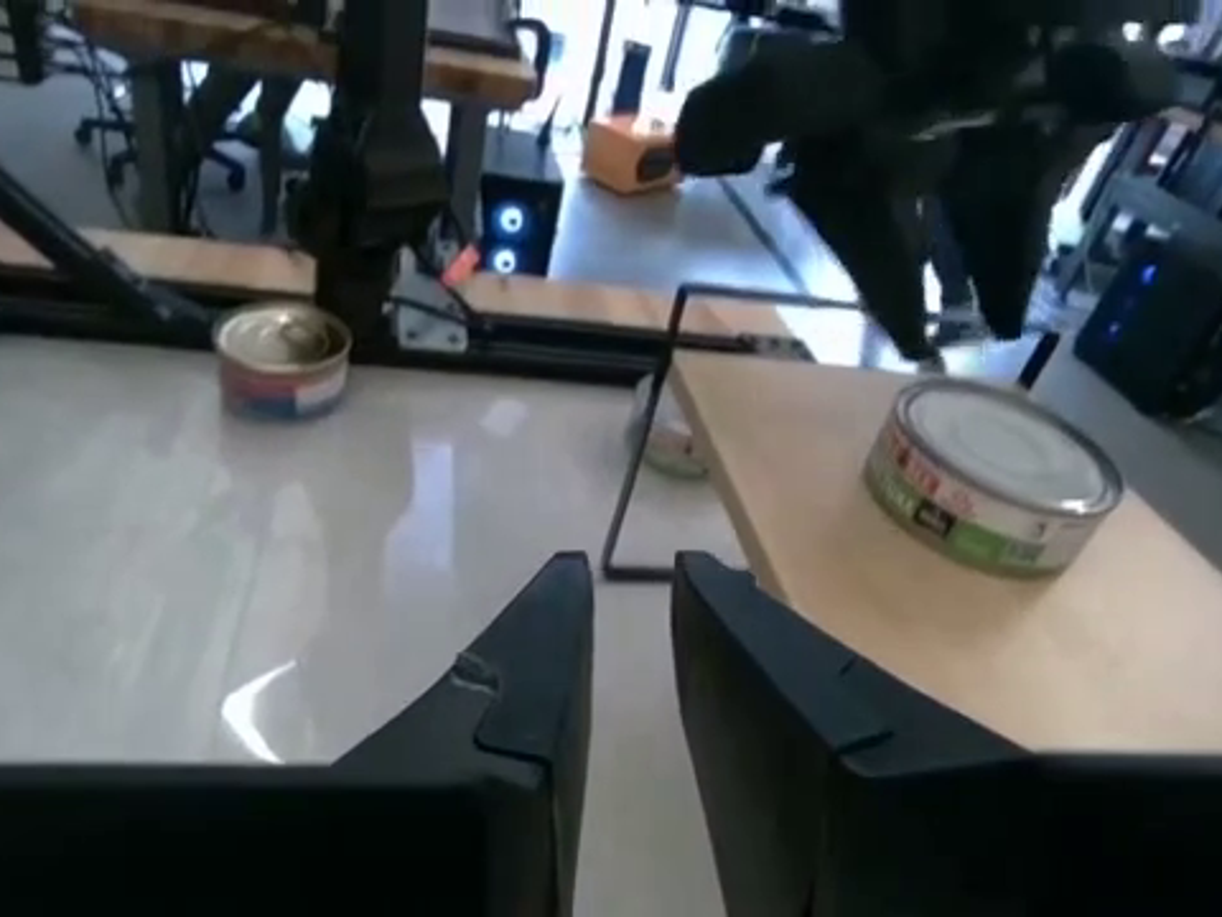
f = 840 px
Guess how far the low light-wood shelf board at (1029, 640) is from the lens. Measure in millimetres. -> Approximately 281 millimetres.
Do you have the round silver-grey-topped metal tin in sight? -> Yes.
